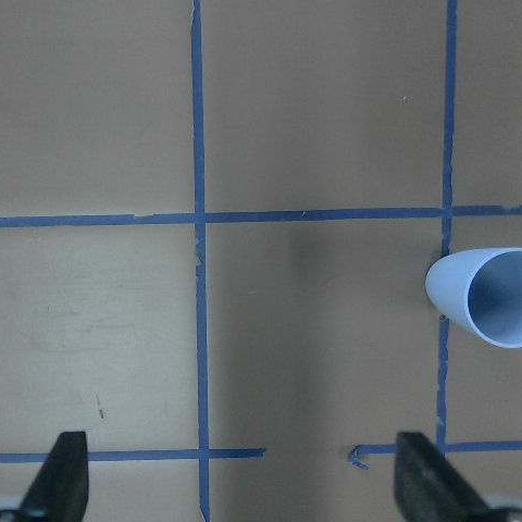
| the cup at [486, 288] left/right of gripper | Right. |
| forward reach from the gripper tips to the cup at [486, 288] | 12.8 in. |
